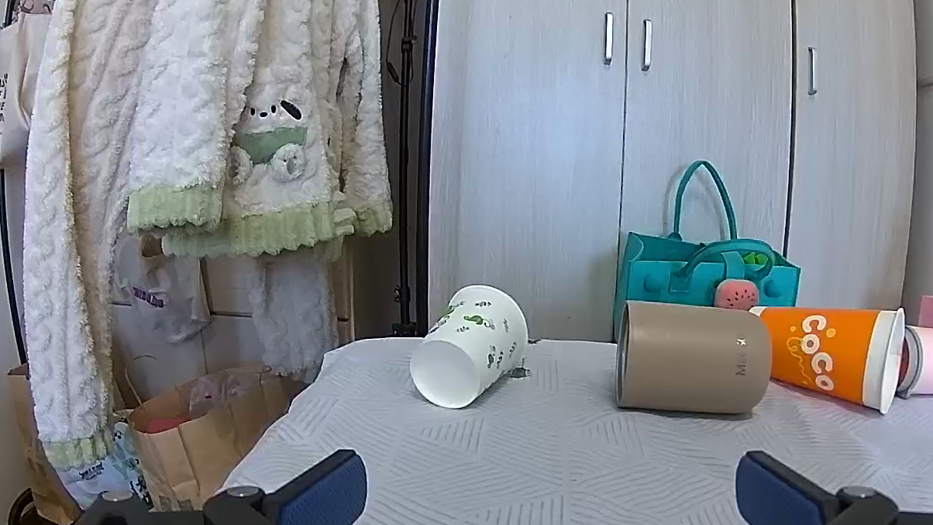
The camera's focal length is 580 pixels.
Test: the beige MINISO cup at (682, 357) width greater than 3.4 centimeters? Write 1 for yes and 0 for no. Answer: 1
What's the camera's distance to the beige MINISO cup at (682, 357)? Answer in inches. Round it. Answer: 15 inches
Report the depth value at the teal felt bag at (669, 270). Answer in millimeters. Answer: 864 millimeters
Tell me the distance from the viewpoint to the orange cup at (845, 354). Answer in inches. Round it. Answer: 16 inches
